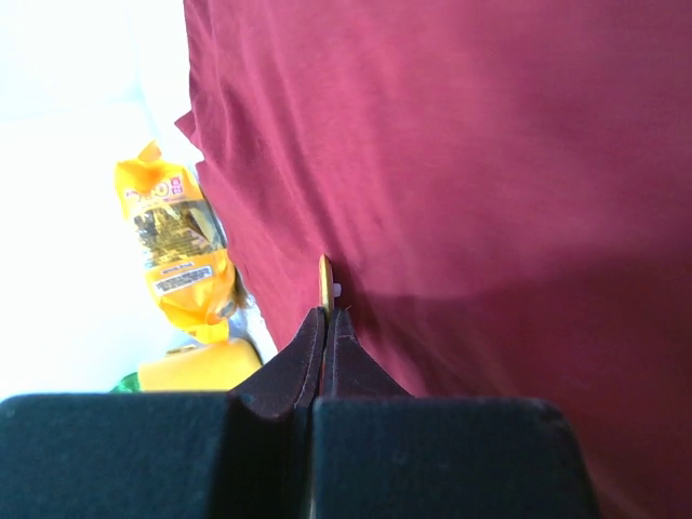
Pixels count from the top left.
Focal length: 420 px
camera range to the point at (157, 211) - 367 mm
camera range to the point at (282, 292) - 247 mm
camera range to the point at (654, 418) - 70 mm
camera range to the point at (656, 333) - 64 mm
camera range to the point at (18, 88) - 493 mm
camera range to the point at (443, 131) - 89 mm
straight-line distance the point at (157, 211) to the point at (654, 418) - 375 mm
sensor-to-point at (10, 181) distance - 549 mm
